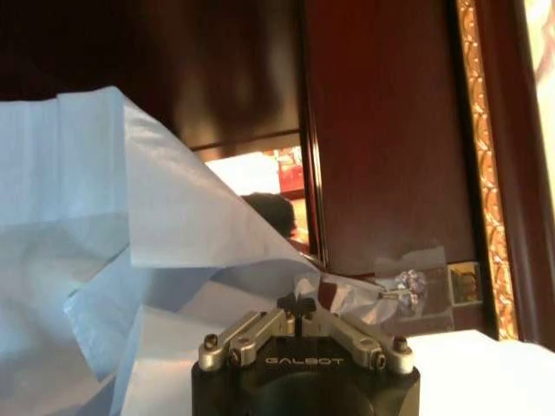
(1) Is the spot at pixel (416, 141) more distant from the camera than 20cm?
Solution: yes
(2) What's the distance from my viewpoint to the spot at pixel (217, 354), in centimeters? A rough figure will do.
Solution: 13cm
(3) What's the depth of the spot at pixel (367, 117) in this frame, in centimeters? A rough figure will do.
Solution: 33cm
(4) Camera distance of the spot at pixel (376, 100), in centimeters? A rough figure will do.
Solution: 33cm
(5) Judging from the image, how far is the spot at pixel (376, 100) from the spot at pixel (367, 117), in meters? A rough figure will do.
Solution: 0.02m
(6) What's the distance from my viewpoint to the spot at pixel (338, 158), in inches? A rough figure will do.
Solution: 13in
